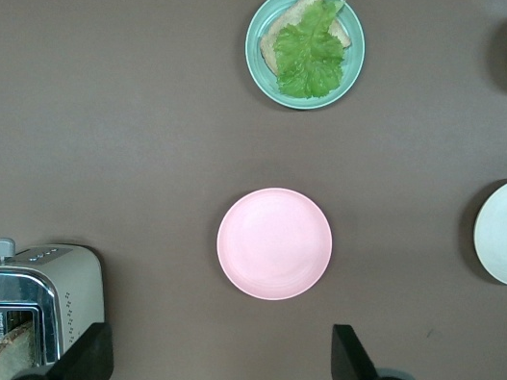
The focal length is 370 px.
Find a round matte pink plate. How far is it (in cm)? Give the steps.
Location: (273, 240)
Opposite edges: (217, 244), (331, 244)
Apparent size = 331 - 217 = 114 px
Physical size: about 20.0 cm
Distance = focal length * physical size / apparent size = 370 * 20.0 / 114 = 64.9 cm
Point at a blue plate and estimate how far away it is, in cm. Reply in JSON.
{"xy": [279, 2], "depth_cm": 61.9}
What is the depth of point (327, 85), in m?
0.63
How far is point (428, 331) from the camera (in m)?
0.69
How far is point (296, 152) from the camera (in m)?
0.66
